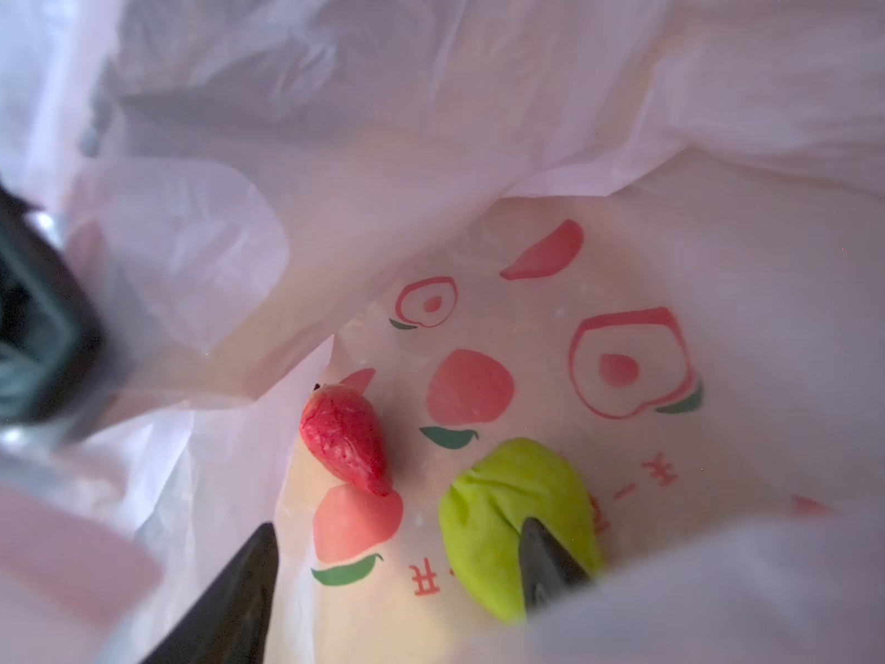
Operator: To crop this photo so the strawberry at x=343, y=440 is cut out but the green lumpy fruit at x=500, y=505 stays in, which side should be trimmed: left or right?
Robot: left
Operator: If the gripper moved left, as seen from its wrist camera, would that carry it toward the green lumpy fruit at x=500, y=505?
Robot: no
